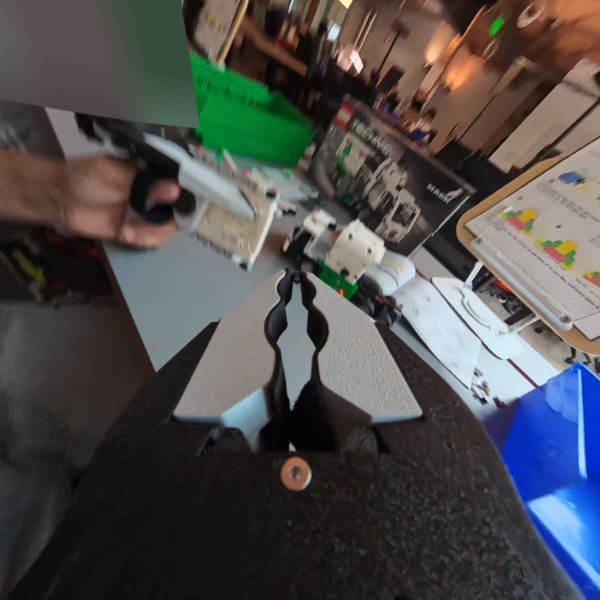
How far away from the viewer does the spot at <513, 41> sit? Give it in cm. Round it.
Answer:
466
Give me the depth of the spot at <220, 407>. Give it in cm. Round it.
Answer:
7
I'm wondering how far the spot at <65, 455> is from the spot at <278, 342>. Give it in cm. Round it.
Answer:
26
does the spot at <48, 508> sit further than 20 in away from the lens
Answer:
Nope.
